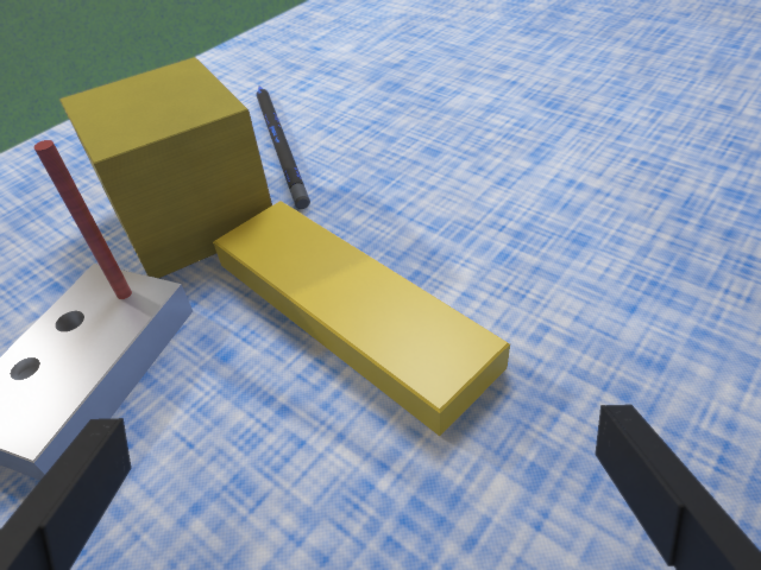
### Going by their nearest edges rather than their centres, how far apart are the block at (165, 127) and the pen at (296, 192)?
12 millimeters

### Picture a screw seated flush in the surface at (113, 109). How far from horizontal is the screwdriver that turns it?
90 degrees

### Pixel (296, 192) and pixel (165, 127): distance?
69 millimeters

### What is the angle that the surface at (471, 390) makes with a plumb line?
1 degree

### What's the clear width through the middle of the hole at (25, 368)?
10 millimeters

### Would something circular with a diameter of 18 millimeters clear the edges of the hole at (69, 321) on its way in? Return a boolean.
False

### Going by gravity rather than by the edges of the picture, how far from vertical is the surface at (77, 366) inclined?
90 degrees

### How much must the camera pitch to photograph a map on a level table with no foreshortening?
45 degrees

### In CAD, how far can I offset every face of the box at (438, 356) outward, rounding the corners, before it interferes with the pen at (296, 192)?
11 millimeters

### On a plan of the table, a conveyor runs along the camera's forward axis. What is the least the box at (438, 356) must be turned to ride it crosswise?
44 degrees

